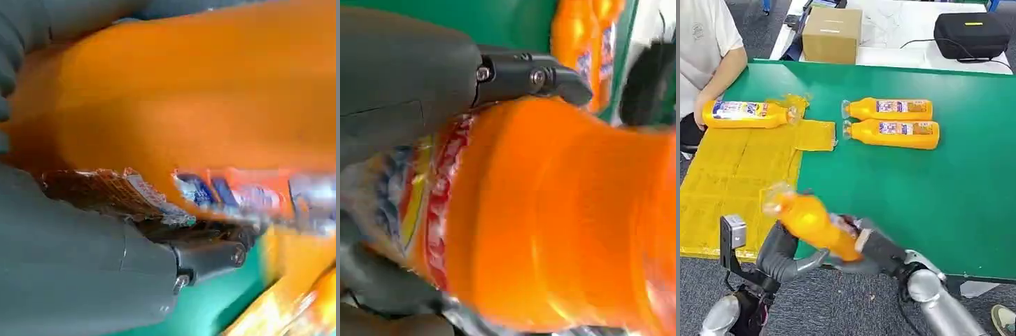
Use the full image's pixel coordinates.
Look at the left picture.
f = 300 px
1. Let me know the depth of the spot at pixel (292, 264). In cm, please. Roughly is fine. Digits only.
43
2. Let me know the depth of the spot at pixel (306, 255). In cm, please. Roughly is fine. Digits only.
44
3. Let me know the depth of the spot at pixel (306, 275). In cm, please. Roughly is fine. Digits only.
45
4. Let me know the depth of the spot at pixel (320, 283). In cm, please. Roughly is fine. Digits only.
47
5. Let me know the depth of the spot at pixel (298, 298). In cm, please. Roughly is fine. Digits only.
46
